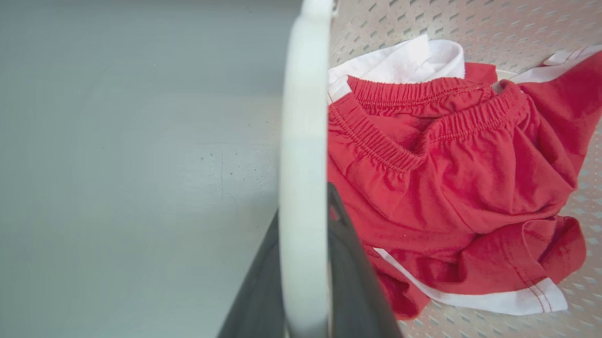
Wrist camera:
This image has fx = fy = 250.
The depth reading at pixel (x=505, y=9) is 15 centimeters.
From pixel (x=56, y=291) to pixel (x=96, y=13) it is 22 centimeters.
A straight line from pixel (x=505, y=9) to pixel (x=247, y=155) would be 20 centimeters long.
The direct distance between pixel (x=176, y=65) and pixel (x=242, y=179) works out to 10 centimeters.
